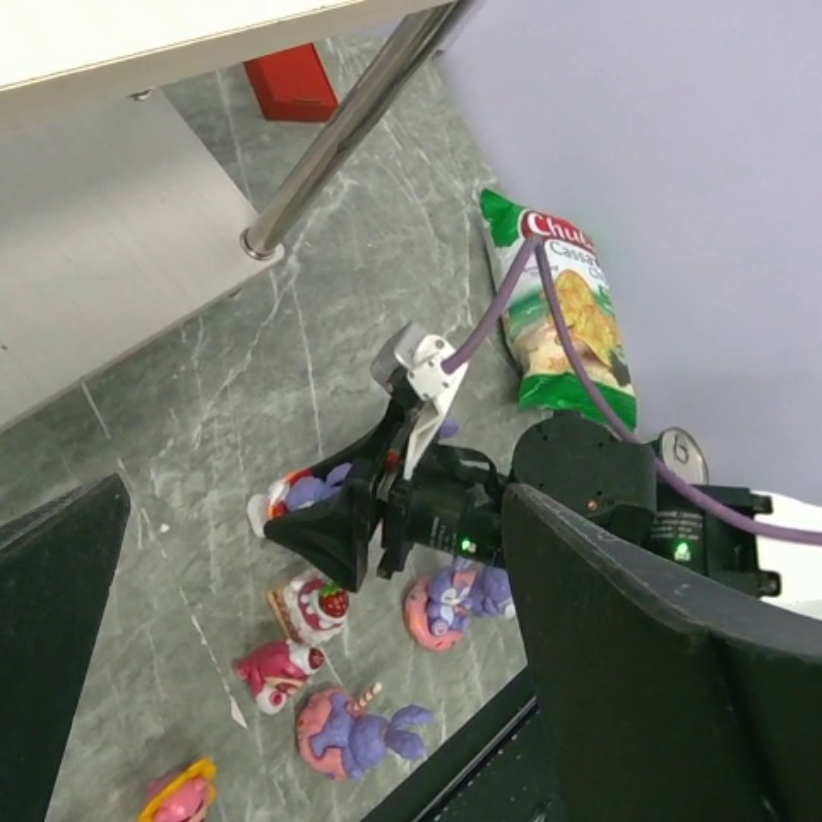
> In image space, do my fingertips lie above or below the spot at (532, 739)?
Above.
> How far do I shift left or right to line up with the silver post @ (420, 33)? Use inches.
1.8 in right.
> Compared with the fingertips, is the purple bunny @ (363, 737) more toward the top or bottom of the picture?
Bottom.
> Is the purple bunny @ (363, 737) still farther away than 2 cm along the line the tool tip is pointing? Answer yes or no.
Yes.
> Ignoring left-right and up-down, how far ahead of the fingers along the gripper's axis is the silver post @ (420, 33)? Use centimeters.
Roughly 30.4 cm.
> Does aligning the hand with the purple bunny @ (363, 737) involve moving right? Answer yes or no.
Yes.
